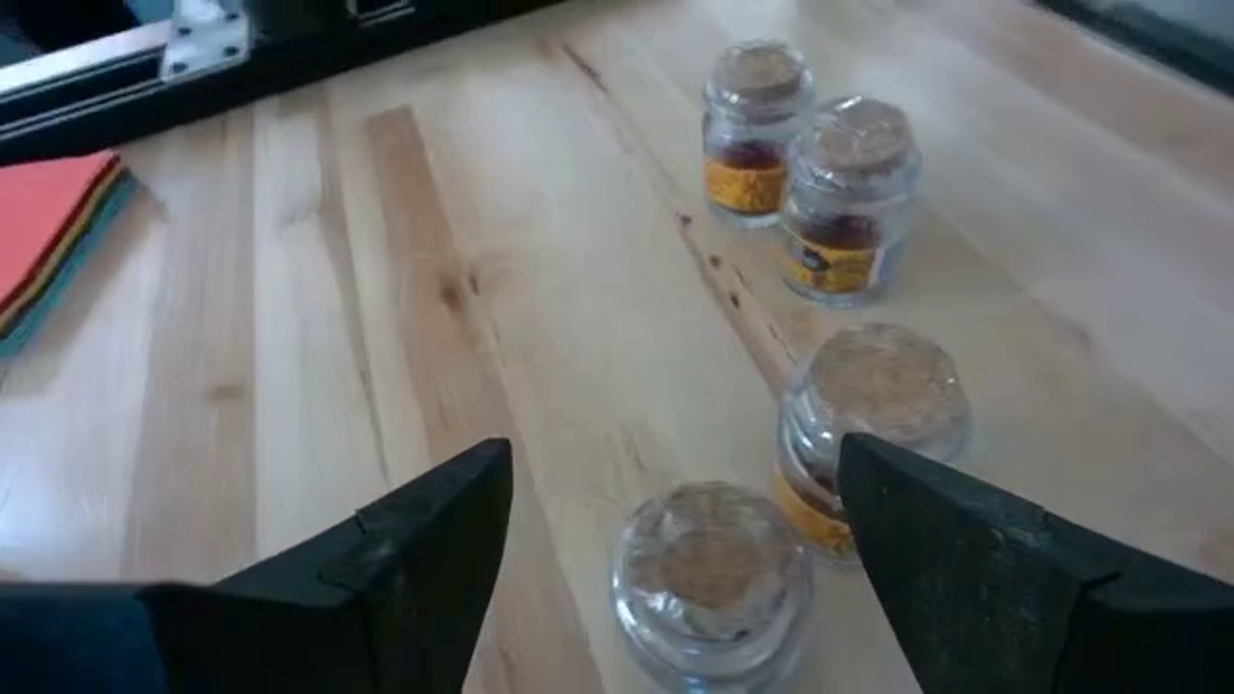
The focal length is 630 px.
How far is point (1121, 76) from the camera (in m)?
0.275
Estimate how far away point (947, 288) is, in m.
0.218
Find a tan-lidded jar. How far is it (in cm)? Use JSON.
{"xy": [760, 85], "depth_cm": 20.6}
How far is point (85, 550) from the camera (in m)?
0.202
